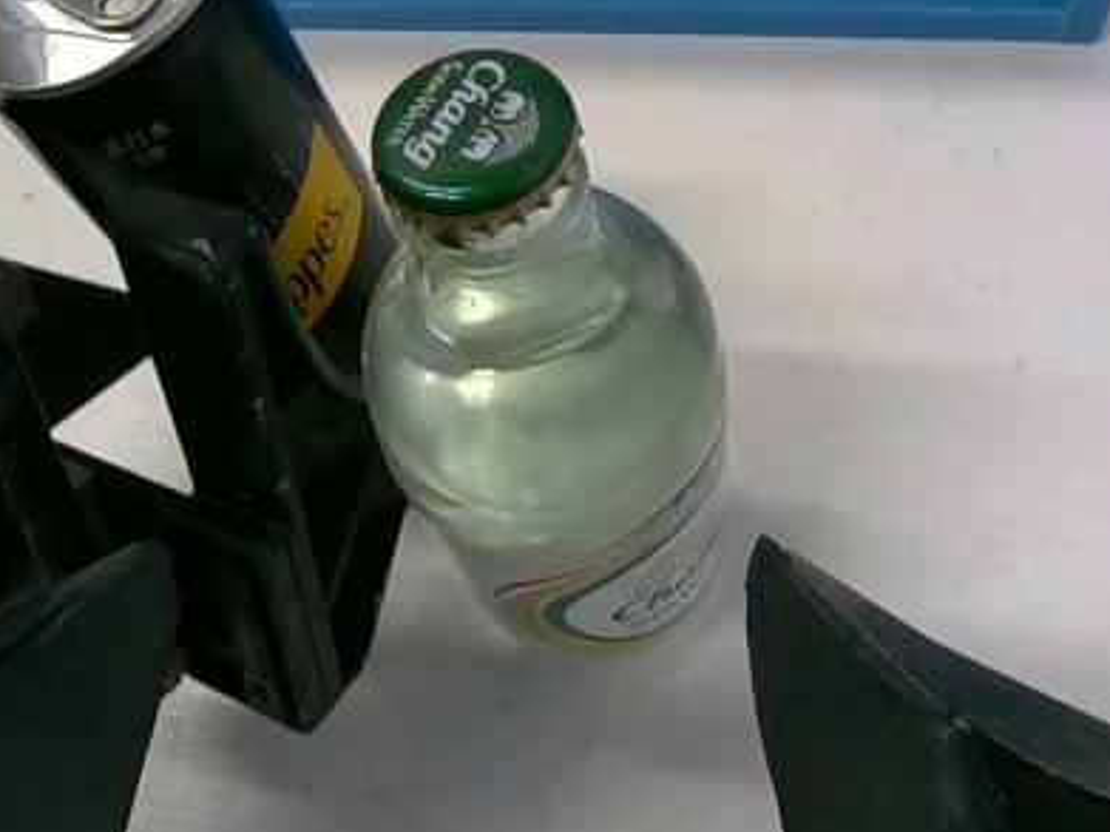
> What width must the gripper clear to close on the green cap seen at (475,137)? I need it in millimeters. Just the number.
26
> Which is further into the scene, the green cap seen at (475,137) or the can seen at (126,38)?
can
